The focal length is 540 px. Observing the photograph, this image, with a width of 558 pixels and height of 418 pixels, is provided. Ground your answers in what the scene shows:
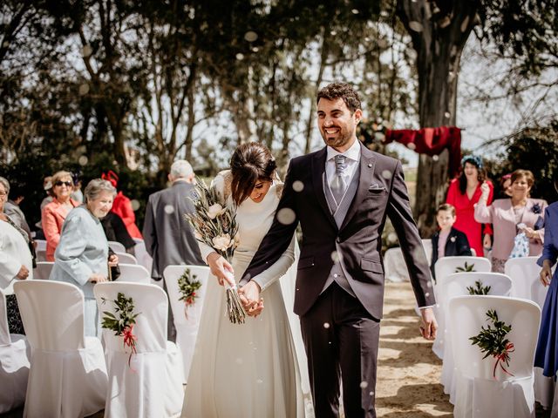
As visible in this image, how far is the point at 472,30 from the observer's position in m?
10.6

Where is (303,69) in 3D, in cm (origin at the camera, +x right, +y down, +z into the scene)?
(73, -412, 1599)

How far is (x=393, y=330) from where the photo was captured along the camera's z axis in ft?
21.1

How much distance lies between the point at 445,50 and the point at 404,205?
26.2 ft

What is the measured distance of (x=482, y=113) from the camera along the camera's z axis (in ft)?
39.2

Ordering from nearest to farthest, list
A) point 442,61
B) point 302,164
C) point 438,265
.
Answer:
1. point 302,164
2. point 438,265
3. point 442,61

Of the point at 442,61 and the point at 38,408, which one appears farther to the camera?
the point at 442,61

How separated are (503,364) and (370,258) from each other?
137 cm

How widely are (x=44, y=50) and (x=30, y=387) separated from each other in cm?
1110

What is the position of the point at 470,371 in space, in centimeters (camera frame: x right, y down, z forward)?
(117, 100, 334)

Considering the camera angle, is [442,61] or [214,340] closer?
[214,340]

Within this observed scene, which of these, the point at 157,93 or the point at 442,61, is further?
the point at 157,93

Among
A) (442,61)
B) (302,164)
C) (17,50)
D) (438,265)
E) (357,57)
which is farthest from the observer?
(357,57)

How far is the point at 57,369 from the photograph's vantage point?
358cm

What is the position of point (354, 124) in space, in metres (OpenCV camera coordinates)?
(0.35, -0.39, 2.49)

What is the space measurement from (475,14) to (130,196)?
775cm

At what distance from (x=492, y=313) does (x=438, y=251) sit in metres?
2.96

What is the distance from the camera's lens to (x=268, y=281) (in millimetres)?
2664

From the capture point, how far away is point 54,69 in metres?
12.9

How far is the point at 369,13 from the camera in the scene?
39.3 feet

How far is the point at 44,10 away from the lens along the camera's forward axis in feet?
40.9

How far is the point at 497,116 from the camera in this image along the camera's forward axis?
1166 centimetres

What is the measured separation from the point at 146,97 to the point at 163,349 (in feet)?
35.6
